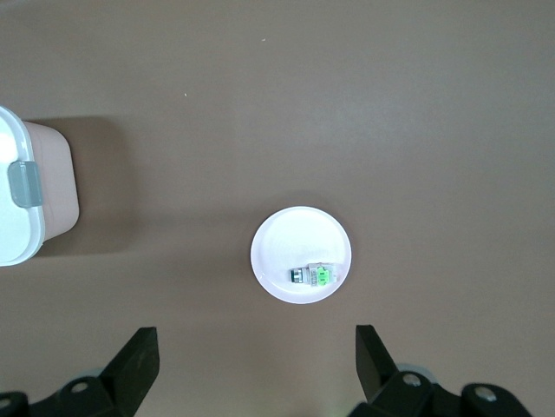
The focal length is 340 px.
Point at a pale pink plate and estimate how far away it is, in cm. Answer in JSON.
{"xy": [296, 238], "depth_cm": 62.4}
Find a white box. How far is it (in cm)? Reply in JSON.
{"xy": [12, 234], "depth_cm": 48.5}
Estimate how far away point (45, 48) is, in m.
0.596
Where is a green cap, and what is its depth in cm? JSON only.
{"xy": [312, 277], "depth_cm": 61.2}
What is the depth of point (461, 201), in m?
0.609
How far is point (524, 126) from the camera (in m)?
0.586
